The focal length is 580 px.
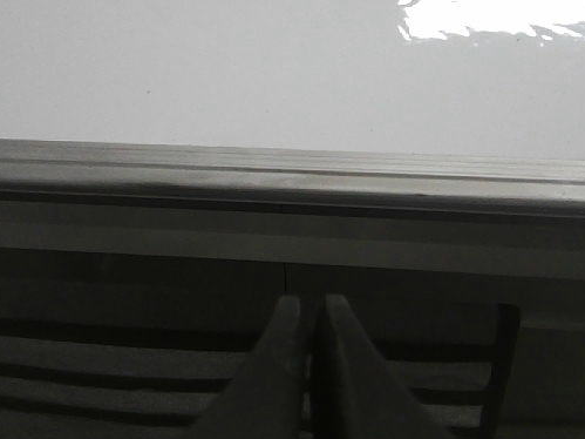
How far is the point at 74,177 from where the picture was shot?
9.80 inches

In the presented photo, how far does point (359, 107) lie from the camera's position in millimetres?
244

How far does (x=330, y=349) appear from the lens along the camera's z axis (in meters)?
0.09

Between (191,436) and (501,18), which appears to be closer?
(191,436)

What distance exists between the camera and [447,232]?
23.5 cm

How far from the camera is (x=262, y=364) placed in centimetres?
8.7

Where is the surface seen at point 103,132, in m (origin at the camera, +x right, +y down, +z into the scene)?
(-0.084, -0.039, 0.260)

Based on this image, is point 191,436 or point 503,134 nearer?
point 191,436

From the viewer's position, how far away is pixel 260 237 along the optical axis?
25.2 centimetres

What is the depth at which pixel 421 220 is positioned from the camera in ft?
0.76

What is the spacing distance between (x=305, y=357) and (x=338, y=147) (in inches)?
6.25

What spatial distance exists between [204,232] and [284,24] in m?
0.10

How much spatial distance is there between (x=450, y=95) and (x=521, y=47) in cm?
3.6

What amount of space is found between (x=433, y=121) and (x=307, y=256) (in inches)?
3.11

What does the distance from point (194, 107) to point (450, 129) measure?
112mm

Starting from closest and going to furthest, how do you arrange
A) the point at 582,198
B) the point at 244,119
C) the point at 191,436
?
the point at 191,436
the point at 582,198
the point at 244,119

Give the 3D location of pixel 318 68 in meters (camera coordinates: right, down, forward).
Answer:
(0.011, -0.066, 0.249)

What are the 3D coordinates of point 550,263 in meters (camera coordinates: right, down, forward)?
(0.106, 0.018, 0.239)

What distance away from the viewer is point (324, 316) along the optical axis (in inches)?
4.07

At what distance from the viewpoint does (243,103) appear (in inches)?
9.92

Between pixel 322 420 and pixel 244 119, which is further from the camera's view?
pixel 244 119

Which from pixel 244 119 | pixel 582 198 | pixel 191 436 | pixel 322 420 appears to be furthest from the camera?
pixel 244 119

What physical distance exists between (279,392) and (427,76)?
0.624 feet
